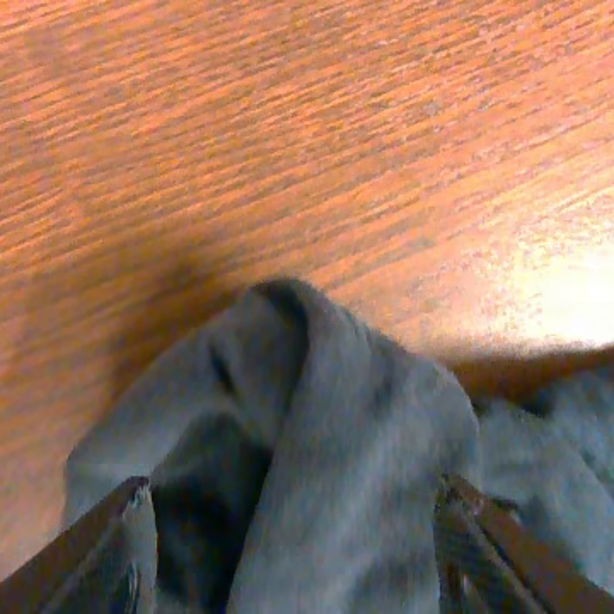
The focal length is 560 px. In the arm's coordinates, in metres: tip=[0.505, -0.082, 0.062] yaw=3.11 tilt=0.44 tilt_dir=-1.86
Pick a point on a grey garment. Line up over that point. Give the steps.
Grey garment: pixel (294, 428)
Spot straight below the gripper: (277, 450)
Error right in the image ≈ 0.004 m
Error up in the image ≈ 0.004 m
Image right, in the arm's axes = (cos(yaw), sin(yaw)) = (cos(3.11), sin(3.11)) = (-1.000, 0.032)
Image up, in the arm's axes = (-sin(yaw), cos(yaw)) = (-0.032, -1.000)
Move = error right * image right + error up * image up = 0.004 * (-1.000, 0.032) + 0.004 * (-0.032, -1.000) = (-0.004, -0.004) m
New position = tip + move = (0.505, -0.082) + (-0.004, -0.004) = (0.501, -0.086) m
Distance to move = sqrt((-0.004)^2 + (-0.004)^2) = 0.006 m
Lined up already (within 0.02 m)? 0.006 < 0.02, so yes
